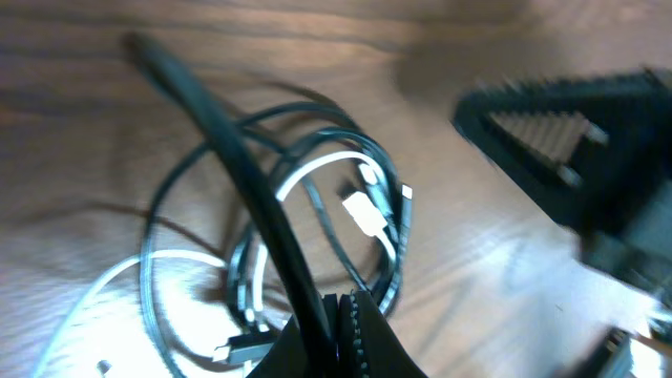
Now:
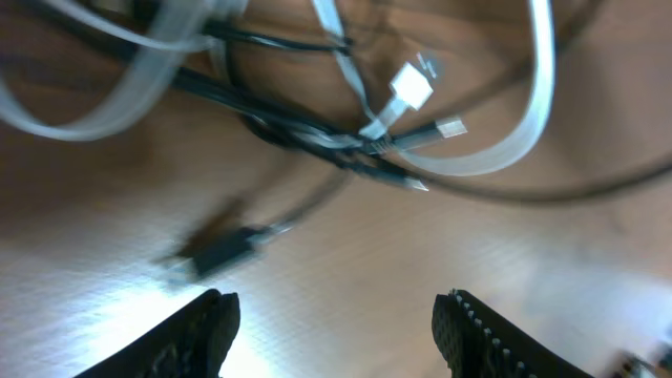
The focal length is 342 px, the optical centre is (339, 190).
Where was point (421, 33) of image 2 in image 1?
[366, 34]
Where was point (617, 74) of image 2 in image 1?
[565, 57]
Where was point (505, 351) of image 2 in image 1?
on the gripper
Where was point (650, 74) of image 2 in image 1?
[598, 55]
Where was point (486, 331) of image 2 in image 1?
on the gripper
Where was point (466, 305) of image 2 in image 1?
on the gripper
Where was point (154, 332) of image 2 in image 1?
on the gripper
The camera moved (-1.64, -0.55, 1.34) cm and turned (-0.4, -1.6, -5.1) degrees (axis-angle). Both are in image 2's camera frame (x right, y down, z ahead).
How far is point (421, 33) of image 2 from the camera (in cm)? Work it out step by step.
Same point in image 1: (366, 34)
Lens distortion: small
With the camera's turn undone = (366, 34) rotated by (0.4, 1.6, 5.1) degrees = (390, 34)
Disparity in x = 390 − 421 = -31 px
Pixels from centre = 390 − 339 = 51 px
Depth = (focal length × move right − pixels from centre × move ahead) ÷ disparity = (342 × (-1.64) − 51 × 1.34) ÷ (-31) = (-560.88 − 68.34) ÷ (-31) = -629.22 ÷ (-31) = 20.3 cm
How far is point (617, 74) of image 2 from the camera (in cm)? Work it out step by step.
Same point in image 1: (565, 57)
Lens distortion: small
With the camera's turn undone = (565, 57) rotated by (0.4, 1.6, 5.1) degrees = (591, 73)
Disparity in x = 591 − 617 = -26 px
Pixels from centre = 591 − 339 = 252 px
Depth = (focal length × move right − pixels from centre × move ahead) ÷ disparity = (342 × (-1.64) − 252 × 1.34) ÷ (-26) = (-560.88 − 337.68) ÷ (-26) = -898.56 ÷ (-26) = 34.6 cm
